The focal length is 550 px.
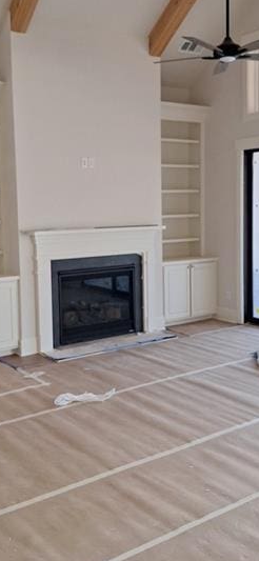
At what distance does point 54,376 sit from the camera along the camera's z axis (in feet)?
16.0

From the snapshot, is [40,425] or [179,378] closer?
[40,425]

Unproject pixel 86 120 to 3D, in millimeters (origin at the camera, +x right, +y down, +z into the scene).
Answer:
(-453, -1699, 5759)

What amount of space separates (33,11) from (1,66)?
703 millimetres

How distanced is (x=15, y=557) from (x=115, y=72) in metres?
4.91

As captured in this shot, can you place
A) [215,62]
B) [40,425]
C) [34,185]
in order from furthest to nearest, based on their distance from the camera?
[215,62] > [34,185] > [40,425]

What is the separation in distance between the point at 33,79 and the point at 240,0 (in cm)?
264

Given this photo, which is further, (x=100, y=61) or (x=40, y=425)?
(x=100, y=61)

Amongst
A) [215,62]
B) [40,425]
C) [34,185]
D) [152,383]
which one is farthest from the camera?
[215,62]

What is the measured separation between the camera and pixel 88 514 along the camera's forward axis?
276 centimetres

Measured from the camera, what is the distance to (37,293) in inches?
219

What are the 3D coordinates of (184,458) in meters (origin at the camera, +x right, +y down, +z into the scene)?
(0.32, 1.04, 3.29)

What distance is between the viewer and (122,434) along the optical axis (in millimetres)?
3628

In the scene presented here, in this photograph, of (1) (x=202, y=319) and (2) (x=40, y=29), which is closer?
(2) (x=40, y=29)

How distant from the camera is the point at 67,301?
586cm

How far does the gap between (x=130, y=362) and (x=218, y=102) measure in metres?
3.56

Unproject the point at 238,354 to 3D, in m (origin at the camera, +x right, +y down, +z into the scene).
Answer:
(1.07, 0.72, 5.43)

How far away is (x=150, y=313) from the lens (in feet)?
21.1

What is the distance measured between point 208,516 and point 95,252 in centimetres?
358

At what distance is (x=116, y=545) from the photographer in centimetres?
251

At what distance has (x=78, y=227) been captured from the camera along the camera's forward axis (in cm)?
579

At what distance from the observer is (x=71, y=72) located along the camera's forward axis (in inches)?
220

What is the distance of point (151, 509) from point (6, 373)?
8.47ft
